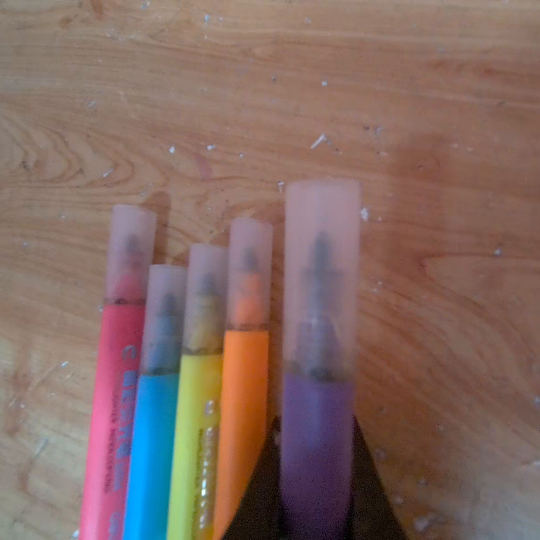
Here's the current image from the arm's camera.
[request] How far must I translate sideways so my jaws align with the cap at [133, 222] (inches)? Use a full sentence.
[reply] The off-center distance of the cap at [133, 222] from the gripper centerline is 2.6 in to the left.
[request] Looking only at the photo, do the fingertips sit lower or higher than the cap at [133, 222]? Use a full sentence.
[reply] In the photo, the fingertips appear lower than the cap at [133, 222].
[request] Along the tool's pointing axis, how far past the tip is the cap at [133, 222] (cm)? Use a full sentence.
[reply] The axial distance from the jaws to the cap at [133, 222] is 5.1 cm.
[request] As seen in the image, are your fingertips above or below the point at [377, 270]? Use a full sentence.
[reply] The fingertips appear below the point at [377, 270] in the image.
